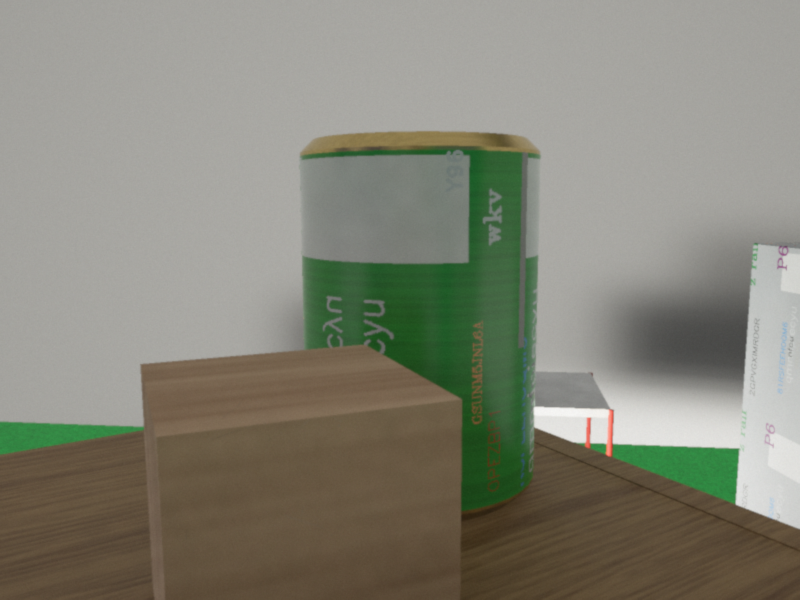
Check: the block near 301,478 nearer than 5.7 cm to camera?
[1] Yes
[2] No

2

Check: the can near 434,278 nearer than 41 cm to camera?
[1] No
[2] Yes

2

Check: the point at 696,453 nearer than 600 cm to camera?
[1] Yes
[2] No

1

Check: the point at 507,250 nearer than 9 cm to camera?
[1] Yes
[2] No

2

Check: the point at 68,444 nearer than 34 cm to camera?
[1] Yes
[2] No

1

